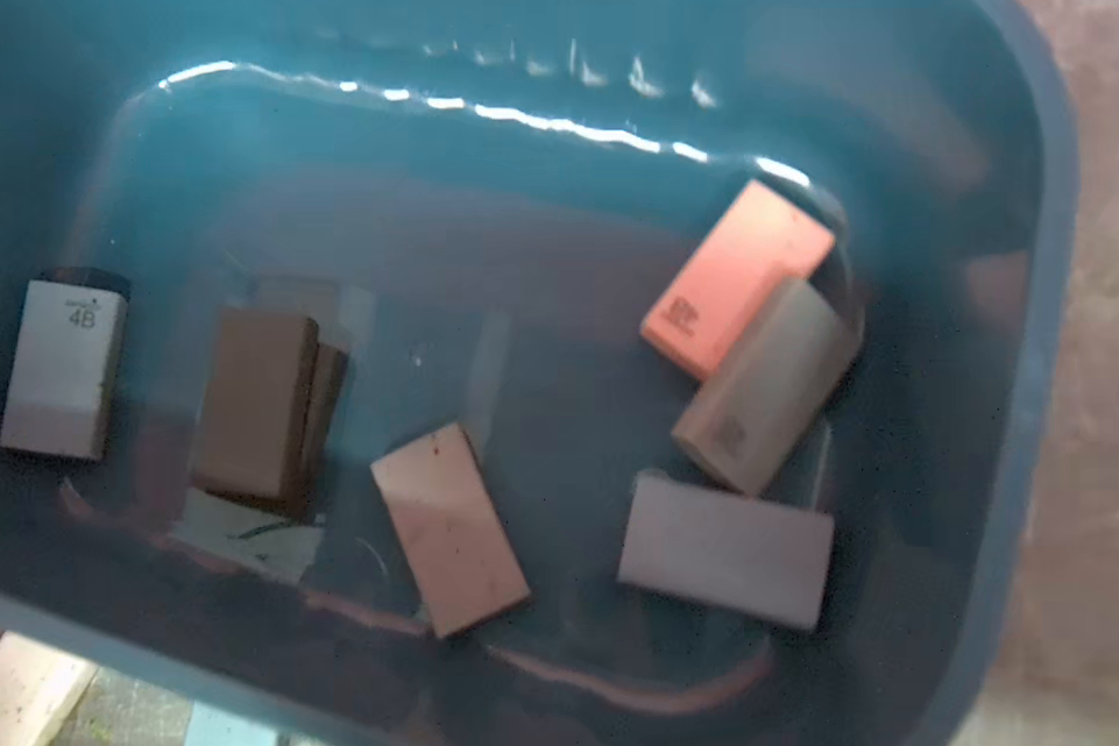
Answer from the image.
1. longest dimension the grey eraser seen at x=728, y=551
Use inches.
The true length of the grey eraser seen at x=728, y=551, not its pixel size, is 1.8 inches.
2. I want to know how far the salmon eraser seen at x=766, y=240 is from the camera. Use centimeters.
From the viewpoint of this photo, the salmon eraser seen at x=766, y=240 is 19.2 centimeters away.
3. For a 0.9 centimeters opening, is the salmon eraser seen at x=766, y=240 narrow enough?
No
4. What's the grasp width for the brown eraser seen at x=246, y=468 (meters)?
The span of the brown eraser seen at x=246, y=468 from edge to edge is 0.026 meters.
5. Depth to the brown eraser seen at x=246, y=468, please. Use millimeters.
From the viewpoint of this photo, the brown eraser seen at x=246, y=468 is 193 millimeters away.
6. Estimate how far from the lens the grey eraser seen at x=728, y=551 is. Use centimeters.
From the lens, the grey eraser seen at x=728, y=551 is about 18.1 centimeters away.
